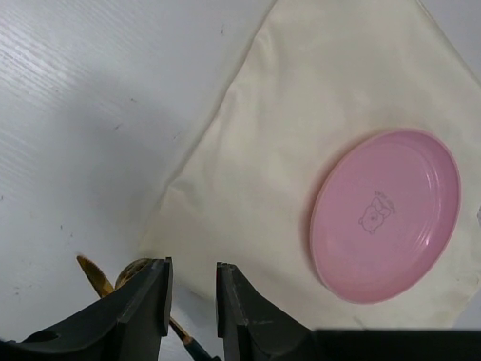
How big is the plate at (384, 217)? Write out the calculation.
True size ≈ 20.2 cm
Edge pixels: (333, 291), (436, 138)
Size in pixels = √((436 − 333)² + (291 − 138)²) = 184 px
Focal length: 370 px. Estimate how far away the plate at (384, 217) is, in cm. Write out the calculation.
Depth = focal length × true size ÷ size in pixels = 370 × 20.2 ÷ 184 = 40.6 cm
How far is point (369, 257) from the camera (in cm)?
44.0
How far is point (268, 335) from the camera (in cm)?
7.7
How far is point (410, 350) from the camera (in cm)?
3.3
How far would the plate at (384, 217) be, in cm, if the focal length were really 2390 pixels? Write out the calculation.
Depth = focal length × true size ÷ size in pixels = 2390 × 20.2 ÷ 184 = 262.4 cm
